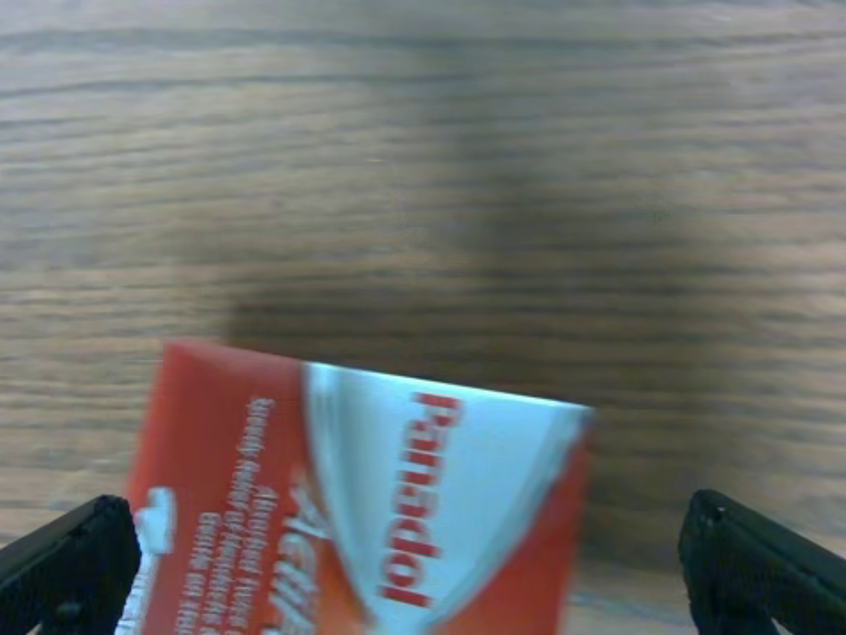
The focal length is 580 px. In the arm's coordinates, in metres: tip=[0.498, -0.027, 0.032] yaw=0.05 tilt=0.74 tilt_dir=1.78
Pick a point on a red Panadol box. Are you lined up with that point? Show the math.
Red Panadol box: pixel (357, 497)
Going straight down, the gripper lands at: (396, 519)
Gap right in the picture ≈ -0.007 m
Gap up in the picture ≈ 0.004 m
Picture right, in the arm's axes = (cos(yaw), sin(yaw)) = (cos(0.05), sin(0.05)) = (0.999, 0.050)
Picture up, in the arm's axes = (-sin(yaw), cos(yaw)) = (-0.050, 0.999)
Move = gap right × picture right + gap up × picture up = -0.007 × (0.999, 0.050) + 0.004 × (-0.050, 0.999) = (-0.007, 0.004) m
Goal = tip + move = (0.498, -0.027) + (-0.007, 0.004) = (0.491, -0.023) m
Distance to move = √((-0.007)² + 0.004²) = 0.008 m
Lined up (within 0.02 m)? 0.008 < 0.02, so yes
